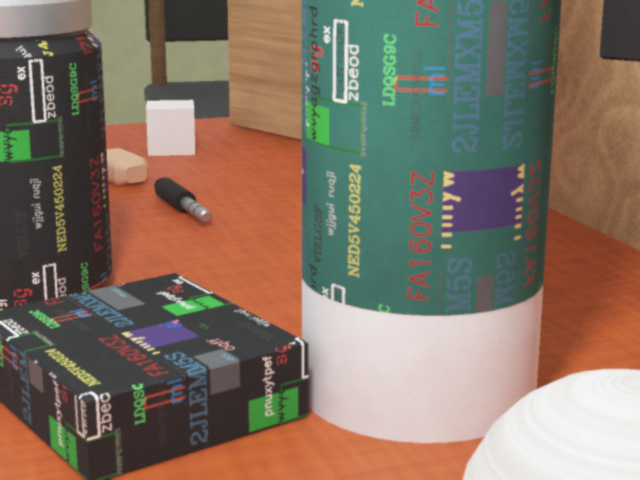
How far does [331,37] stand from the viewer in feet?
1.056

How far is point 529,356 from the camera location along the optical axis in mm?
353

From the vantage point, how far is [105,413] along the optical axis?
314 millimetres

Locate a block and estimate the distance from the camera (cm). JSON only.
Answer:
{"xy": [170, 127], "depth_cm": 70.6}

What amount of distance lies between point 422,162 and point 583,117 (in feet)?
0.866

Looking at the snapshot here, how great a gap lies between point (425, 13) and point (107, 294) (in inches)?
5.96

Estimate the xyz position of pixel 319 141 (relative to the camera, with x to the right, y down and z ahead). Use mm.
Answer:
(0, -28, 335)

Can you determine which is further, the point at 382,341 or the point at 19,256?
the point at 19,256

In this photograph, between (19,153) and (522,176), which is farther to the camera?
(19,153)

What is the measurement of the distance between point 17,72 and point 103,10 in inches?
140.91

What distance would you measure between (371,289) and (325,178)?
0.035 meters

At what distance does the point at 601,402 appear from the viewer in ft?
0.706

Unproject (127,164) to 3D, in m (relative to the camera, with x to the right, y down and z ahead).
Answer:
(-0.104, -0.041, 0.629)

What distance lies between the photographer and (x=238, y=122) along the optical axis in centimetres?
78.6

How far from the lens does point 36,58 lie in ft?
1.361

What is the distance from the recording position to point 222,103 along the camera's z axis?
6.339 feet

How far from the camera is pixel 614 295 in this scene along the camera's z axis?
468 millimetres
